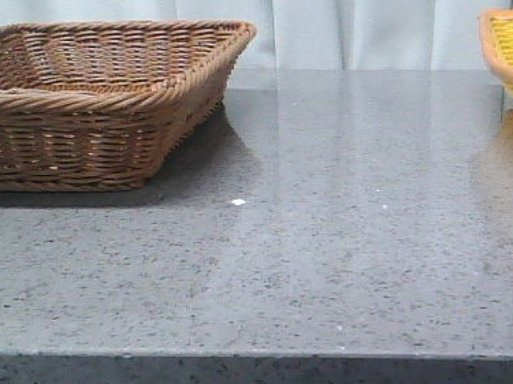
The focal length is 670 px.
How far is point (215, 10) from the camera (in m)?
0.812
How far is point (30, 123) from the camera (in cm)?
36.2
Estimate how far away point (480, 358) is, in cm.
25.1
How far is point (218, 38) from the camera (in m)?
0.657
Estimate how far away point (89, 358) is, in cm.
25.4
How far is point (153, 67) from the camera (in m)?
0.660
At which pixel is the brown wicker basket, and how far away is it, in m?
(19, 105), 0.352 m
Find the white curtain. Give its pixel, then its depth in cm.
(311, 0), 79.9 cm
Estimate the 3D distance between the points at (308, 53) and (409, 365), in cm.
65.4
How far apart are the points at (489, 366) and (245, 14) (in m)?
0.681
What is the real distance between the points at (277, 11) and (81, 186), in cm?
48.6
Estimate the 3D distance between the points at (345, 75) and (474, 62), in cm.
16.1
